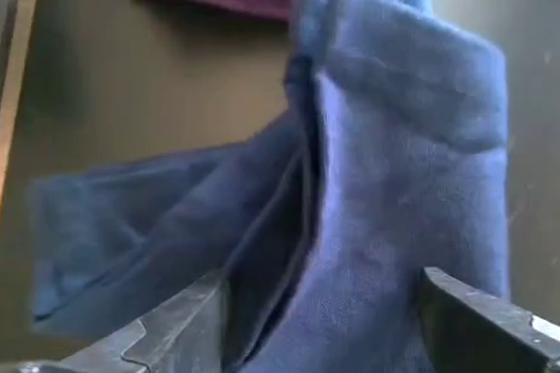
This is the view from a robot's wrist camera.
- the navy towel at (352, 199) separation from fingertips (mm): 25
